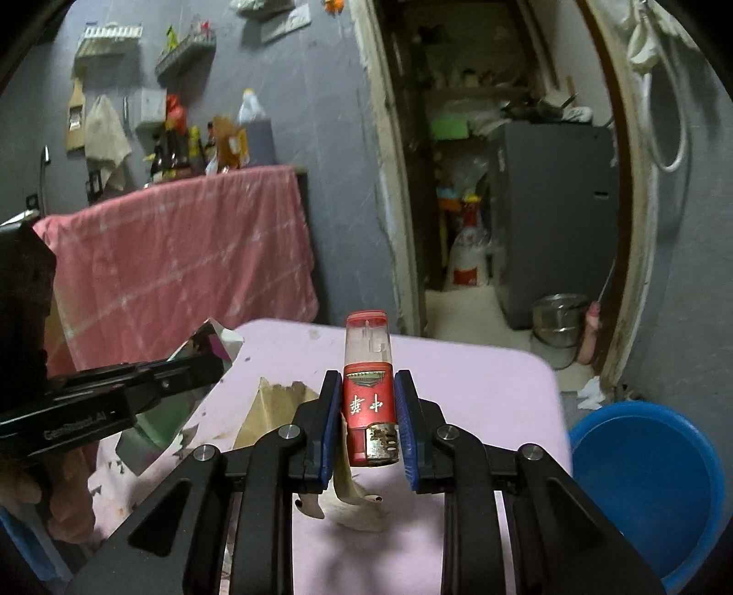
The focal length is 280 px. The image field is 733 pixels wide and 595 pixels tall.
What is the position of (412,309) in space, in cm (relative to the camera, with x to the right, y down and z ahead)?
(14.1, 1.2, 80.0)

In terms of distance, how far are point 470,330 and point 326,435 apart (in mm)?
1182

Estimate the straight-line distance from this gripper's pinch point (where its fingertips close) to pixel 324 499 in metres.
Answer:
0.103

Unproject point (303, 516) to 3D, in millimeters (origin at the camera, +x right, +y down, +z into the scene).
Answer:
(-39, 139, 144)

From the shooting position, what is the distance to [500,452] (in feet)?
0.221

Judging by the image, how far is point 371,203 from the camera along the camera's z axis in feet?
2.239

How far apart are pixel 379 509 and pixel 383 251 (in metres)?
0.648

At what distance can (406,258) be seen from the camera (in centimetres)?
73.2

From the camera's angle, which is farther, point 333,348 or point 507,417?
point 333,348

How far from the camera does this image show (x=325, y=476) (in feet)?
0.217

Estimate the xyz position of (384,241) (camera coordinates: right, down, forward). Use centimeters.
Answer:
(5.4, -16.5, 72.1)

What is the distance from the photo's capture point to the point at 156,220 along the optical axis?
31.7 cm

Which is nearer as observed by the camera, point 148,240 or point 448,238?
point 148,240

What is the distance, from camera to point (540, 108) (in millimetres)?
729

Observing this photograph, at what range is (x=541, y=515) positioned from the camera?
0.042 meters

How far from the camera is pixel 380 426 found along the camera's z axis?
0.103m

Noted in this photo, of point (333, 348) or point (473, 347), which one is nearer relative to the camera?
point (473, 347)

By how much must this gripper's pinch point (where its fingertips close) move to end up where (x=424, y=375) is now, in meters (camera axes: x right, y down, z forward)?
(0.059, 0.032, 0.137)

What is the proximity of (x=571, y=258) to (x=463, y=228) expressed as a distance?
0.714 metres

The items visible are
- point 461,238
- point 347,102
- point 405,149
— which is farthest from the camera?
point 461,238

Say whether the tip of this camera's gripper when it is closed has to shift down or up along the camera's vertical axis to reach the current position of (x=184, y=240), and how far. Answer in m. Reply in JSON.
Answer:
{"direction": "up", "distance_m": 0.137}

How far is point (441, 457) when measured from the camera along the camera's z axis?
7.0 cm

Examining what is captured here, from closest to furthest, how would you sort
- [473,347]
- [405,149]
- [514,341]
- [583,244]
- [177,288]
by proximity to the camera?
[473,347]
[177,288]
[405,149]
[583,244]
[514,341]

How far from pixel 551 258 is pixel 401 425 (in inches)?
42.29

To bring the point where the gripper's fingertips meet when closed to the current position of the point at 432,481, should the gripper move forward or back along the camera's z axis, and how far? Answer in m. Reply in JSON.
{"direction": "back", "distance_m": 0.065}

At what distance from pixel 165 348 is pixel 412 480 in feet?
1.354

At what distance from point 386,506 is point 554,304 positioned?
3.039ft
